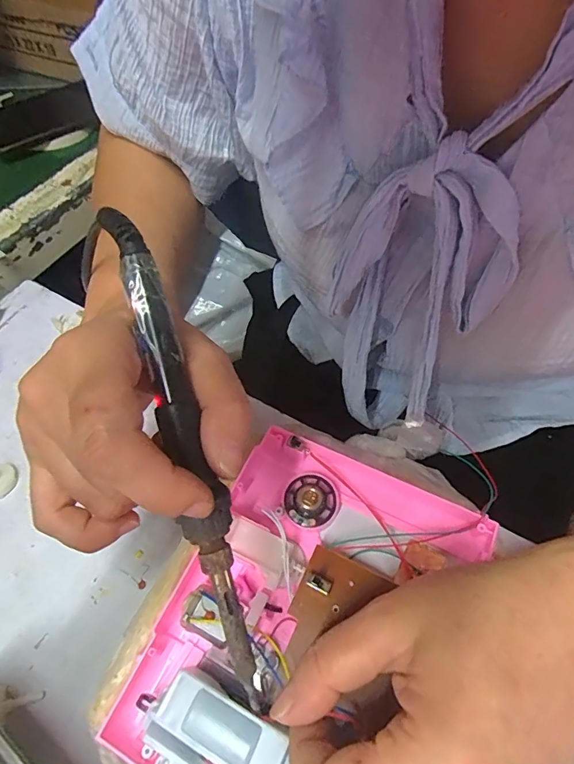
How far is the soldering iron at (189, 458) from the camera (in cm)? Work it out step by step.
Opposite edges: (87, 240), (266, 707)
True size across the view ≈ 19.2 cm
Size in the image = √((266 - 87)² + (707 - 240)²) = 500 px
Focal length ≈ 440 px
Depth = focal length · true size / size in the image = 440 · 19.2 / 500 = 16.9 cm
